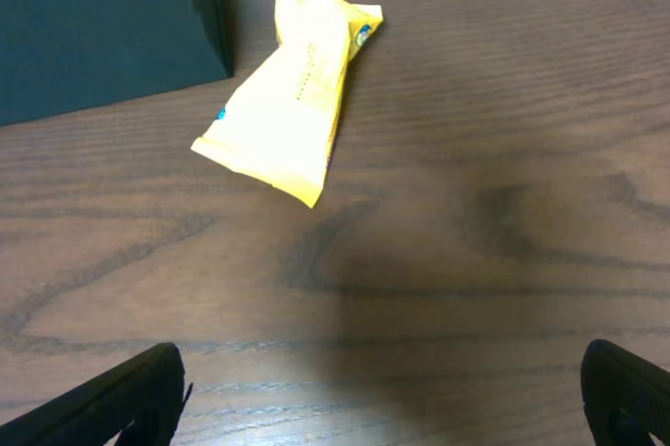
The separation between the fingertips and the yellow plastic sweet packet measures 14 centimeters.
